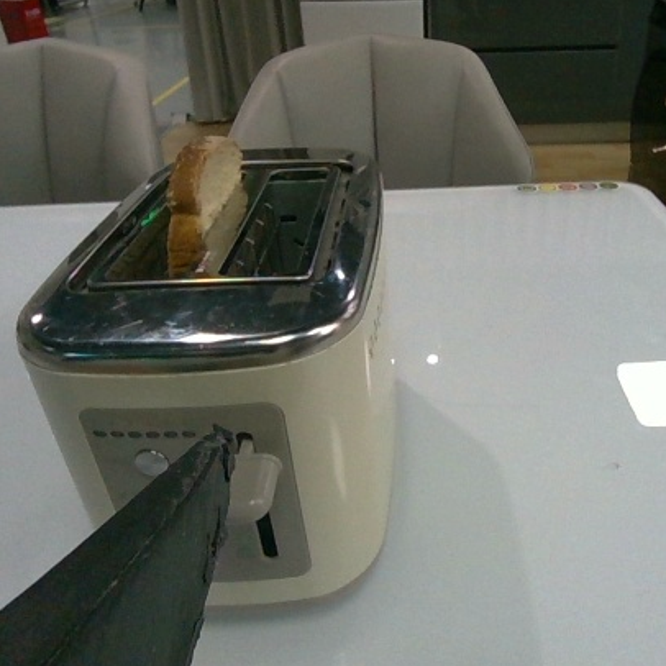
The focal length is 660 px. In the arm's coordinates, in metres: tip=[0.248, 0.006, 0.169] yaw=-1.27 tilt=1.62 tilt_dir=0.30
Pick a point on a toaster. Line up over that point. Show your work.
Toaster: at (214, 379)
Going straight down, the gripper lands: below the picture
Gap right in the picture ≈ -0.090 m
Gap up in the picture ≈ 0.128 m
Picture right, in the arm's axes = (cos(yaw), sin(yaw)) = (cos(-1.27), sin(-1.27)) = (0.296, -0.955)
Picture up, in the arm's axes = (-sin(yaw), cos(yaw)) = (0.955, 0.296)
Move = gap right × picture right + gap up × picture up = -0.090 × (0.296, -0.955) + 0.128 × (0.955, 0.296) = (0.096, 0.124) m
Target = tip + move = (0.248, 0.006) + (0.096, 0.124) = (0.344, 0.130) m
Length of the move = √(0.096² + 0.124²) = 0.157 m
Lined up before the move (within 0.02 m)? 0.157 ≥ 0.02, so no
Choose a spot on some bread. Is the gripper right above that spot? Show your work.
Bread: at (200, 196)
Going straight down, the gripper lands: below the picture
Gap right in the picture ≈ -0.120 m
Gap up in the picture ≈ 0.234 m
Picture right, in the arm's axes = (cos(yaw), sin(yaw)) = (cos(-1.27), sin(-1.27)) = (0.296, -0.955)
Picture up, in the arm's axes = (-sin(yaw), cos(yaw)) = (0.955, 0.296)
Move = gap right × picture right + gap up × picture up = -0.120 × (0.296, -0.955) + 0.234 × (0.955, 0.296) = (0.188, 0.184) m
Target = tip + move = (0.248, 0.006) + (0.188, 0.184) = (0.436, 0.190) m
Length of the move = √(0.188² + 0.184²) = 0.263 m
Lined up (within 0.02 m)? 0.263 ≥ 0.02, so no
